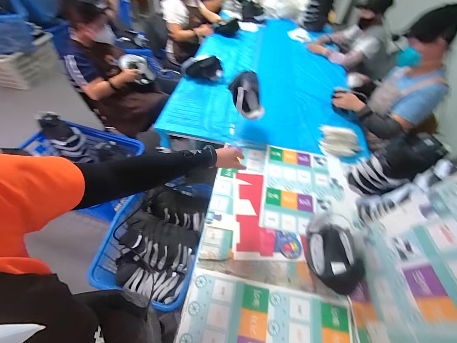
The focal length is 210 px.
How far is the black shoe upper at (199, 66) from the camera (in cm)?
143.2
